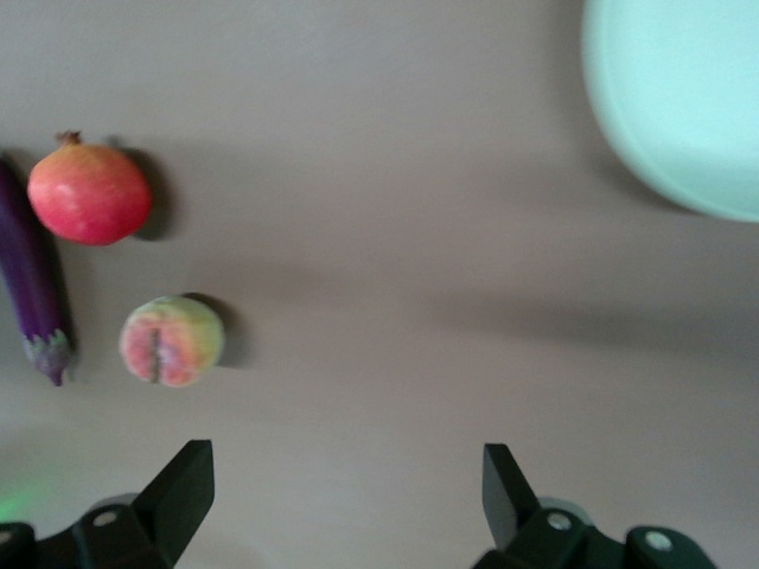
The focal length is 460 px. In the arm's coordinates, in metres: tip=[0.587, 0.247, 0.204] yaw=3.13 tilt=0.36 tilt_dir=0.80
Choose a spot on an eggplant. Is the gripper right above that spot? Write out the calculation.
Eggplant: at (34, 286)
Spot straight below the gripper: (434, 267)
Offset right in the picture ~ -0.372 m
Offset up in the picture ~ -0.040 m
Picture right, in the arm's axes = (cos(yaw), sin(yaw)) = (cos(3.13), sin(3.13)) = (-1.000, 0.012)
Picture up, in the arm's axes = (-sin(yaw), cos(yaw)) = (-0.012, -1.000)
Move = offset right * picture right + offset up * picture up = -0.372 * (-1.000, 0.012) + (-0.040) * (-0.012, -1.000) = (0.372, 0.036) m
Target = tip + move = (0.587, 0.247) + (0.372, 0.036) = (0.959, 0.283) m
Length of the move = sqrt(0.372**2 + 0.036**2) = 0.374 m
Lined up (within 0.02 m)? 0.374 >= 0.02, so no
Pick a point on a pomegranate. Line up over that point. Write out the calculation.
Pomegranate: at (90, 193)
Spot straight below the gripper: (434, 267)
Offset right in the picture ~ -0.244 m
Offset up in the picture ~ 0.057 m
Picture right, in the arm's axes = (cos(yaw), sin(yaw)) = (cos(3.13), sin(3.13)) = (-1.000, 0.012)
Picture up, in the arm's axes = (-sin(yaw), cos(yaw)) = (-0.012, -1.000)
Move = offset right * picture right + offset up * picture up = -0.244 * (-1.000, 0.012) + 0.057 * (-0.012, -1.000) = (0.243, -0.060) m
Target = tip + move = (0.587, 0.247) + (0.243, -0.060) = (0.830, 0.187) m
Length of the move = sqrt(0.243**2 + (-0.060)**2) = 0.250 m
Already lined up (within 0.02 m)? 0.250 >= 0.02, so no
